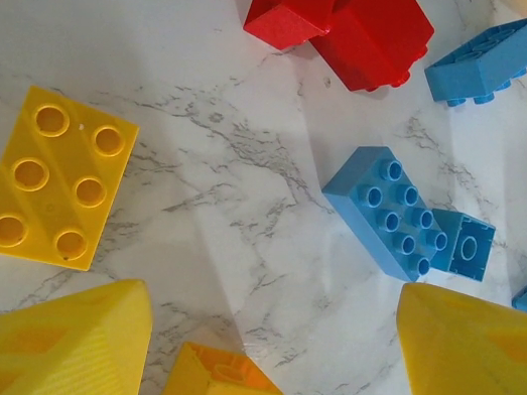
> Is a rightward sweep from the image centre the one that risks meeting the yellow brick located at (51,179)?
no
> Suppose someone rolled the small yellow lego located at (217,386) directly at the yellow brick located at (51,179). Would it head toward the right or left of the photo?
left
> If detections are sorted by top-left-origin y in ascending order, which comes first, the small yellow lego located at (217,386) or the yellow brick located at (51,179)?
the yellow brick
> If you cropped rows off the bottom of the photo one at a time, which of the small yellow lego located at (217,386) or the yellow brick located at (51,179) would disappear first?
the small yellow lego
